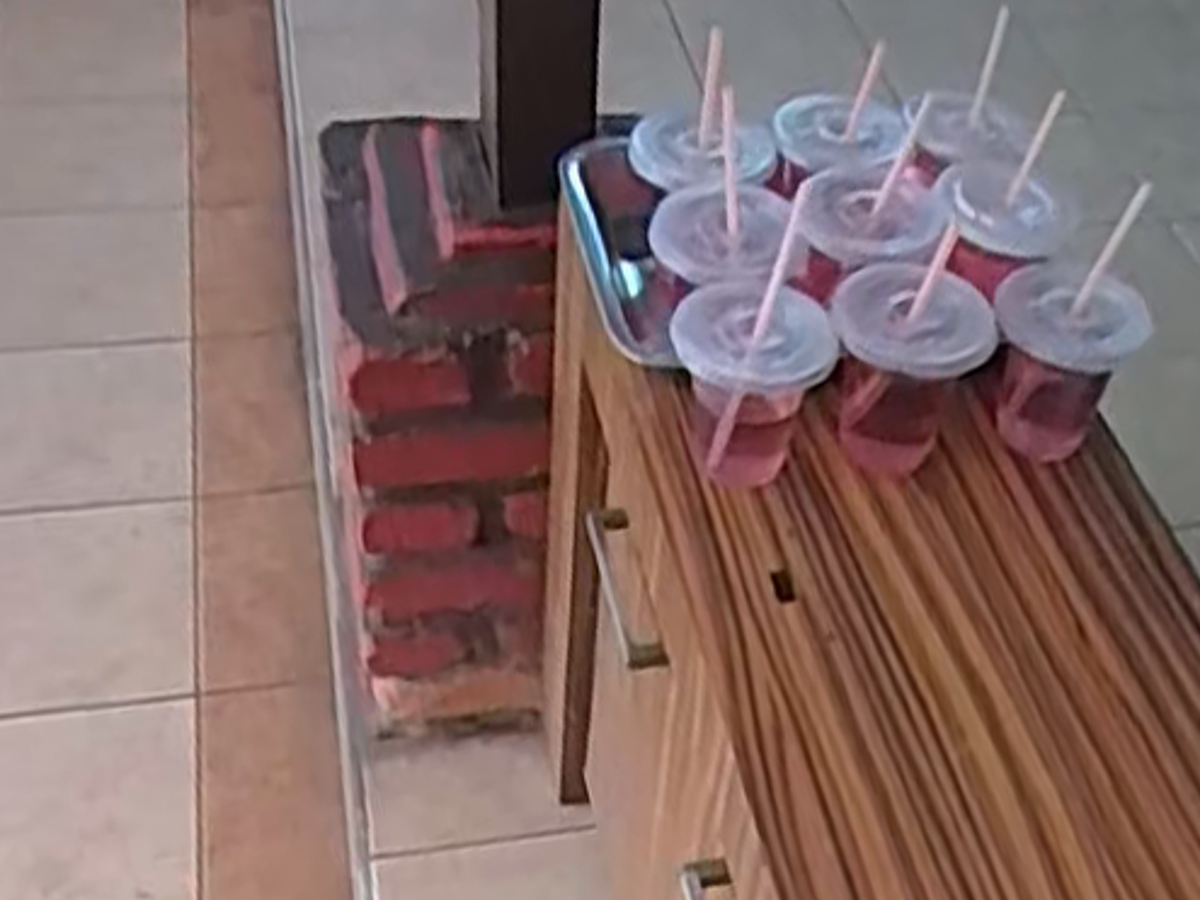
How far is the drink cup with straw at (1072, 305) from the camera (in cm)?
93.5
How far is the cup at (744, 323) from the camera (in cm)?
90.0
